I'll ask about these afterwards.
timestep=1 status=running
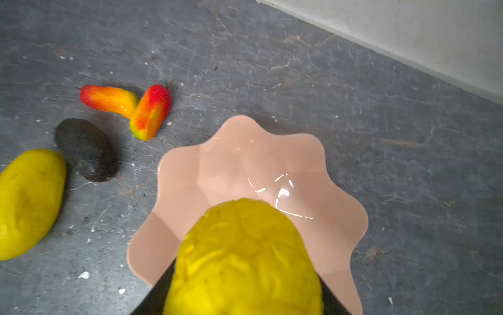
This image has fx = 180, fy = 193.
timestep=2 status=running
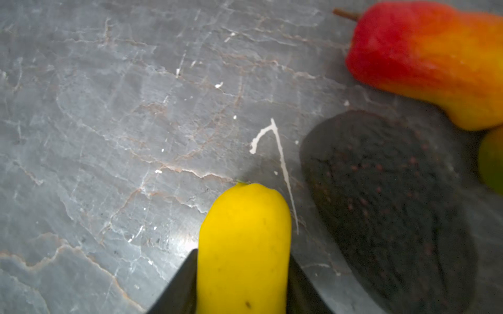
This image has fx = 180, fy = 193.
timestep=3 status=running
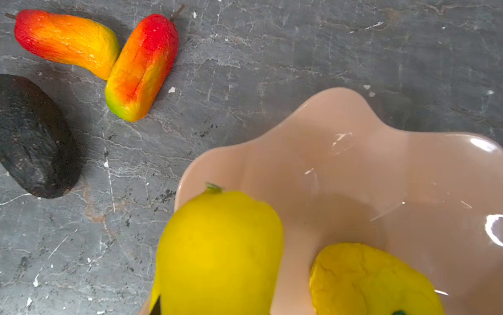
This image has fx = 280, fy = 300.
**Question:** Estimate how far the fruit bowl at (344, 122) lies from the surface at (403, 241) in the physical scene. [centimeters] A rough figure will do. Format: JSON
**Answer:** {"answer_cm": 10}

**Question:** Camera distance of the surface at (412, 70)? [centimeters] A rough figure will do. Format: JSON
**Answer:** {"answer_cm": 26}

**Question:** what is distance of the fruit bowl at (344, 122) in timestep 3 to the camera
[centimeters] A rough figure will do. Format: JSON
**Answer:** {"answer_cm": 18}

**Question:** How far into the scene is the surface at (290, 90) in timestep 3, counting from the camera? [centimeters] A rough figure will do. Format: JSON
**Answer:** {"answer_cm": 24}

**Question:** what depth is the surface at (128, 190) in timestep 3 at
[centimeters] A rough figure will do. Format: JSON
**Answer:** {"answer_cm": 21}

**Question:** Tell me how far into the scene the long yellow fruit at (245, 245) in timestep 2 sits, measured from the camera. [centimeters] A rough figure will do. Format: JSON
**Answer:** {"answer_cm": 7}

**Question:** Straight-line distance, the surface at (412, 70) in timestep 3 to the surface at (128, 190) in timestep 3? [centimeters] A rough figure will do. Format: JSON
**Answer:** {"answer_cm": 26}

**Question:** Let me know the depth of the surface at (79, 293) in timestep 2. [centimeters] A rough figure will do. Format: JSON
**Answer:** {"answer_cm": 13}

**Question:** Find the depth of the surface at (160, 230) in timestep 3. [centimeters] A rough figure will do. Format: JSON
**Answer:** {"answer_cm": 21}

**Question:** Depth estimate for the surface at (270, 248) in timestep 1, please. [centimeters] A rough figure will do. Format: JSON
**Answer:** {"answer_cm": 6}

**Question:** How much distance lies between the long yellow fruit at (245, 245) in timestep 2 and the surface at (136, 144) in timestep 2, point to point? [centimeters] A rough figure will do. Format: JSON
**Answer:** {"answer_cm": 11}

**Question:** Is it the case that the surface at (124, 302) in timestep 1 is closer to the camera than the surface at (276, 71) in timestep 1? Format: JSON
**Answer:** {"answer": true}

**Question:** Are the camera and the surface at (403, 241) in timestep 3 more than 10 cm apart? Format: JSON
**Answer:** {"answer": true}

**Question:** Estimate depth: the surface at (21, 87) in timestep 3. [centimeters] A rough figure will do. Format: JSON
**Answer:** {"answer_cm": 17}

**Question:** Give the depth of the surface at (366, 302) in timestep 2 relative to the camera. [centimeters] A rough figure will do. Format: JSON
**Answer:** {"answer_cm": 10}

